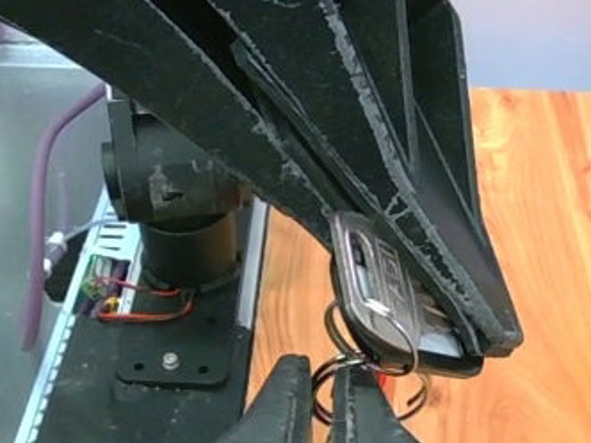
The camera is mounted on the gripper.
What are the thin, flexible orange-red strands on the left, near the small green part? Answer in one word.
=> Wires
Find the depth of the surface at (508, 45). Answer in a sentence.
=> In this image, the depth of the surface at (508, 45) is roughly 73.5 cm.
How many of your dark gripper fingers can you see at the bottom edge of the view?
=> You can see two gripper fingers.
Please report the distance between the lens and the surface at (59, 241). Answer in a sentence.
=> The surface at (59, 241) lies at roughly 55.9 cm from the camera.
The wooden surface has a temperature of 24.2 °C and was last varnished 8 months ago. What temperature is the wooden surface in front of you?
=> 24.2 °C
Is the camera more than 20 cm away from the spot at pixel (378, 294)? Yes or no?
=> No
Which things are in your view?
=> There is a metal fob with rings, black robot arm parts, gripper fingers, thin wires, a purple cable and a wooden surface.
